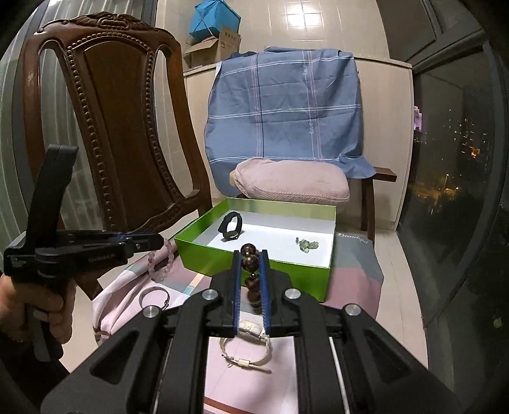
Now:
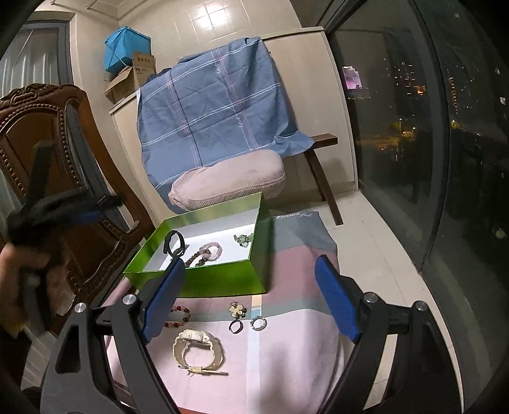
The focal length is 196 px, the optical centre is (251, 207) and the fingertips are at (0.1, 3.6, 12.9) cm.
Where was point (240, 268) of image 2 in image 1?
[303, 272]
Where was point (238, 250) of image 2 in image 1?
[298, 253]
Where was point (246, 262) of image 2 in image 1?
[323, 270]
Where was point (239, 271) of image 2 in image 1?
[301, 274]
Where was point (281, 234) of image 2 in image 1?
[342, 252]
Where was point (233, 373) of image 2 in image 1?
[276, 372]
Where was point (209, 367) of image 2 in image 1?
[256, 363]
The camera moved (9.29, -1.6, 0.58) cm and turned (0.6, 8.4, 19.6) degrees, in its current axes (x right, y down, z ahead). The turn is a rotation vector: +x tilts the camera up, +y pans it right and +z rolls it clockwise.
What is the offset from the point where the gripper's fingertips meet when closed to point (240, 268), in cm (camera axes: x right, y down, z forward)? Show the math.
Match in image 1: (303, 272)
Lens distortion: too large to triangulate
Estimated depth ~ 25.2 cm
Right of the camera ~ -1.5 cm
Down from the camera ~ 8.2 cm
Offset = (right, down, depth) - fingertips = (-1.5, 8.2, 25.2) - (0.1, 3.6, 12.9) = (-1.6, 4.6, 12.3) cm
Between the fingers? no
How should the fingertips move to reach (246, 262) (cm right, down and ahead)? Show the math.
Match in image 1: (323, 270)
Lens distortion: too large to triangulate
Estimated depth ~ 24.6 cm
Right of the camera ~ -0.7 cm
Down from the camera ~ 7.2 cm
Offset = (right, down, depth) - fingertips = (-0.7, 7.2, 24.6) - (0.1, 3.6, 12.9) = (-0.8, 3.6, 11.7) cm
Between the fingers? no
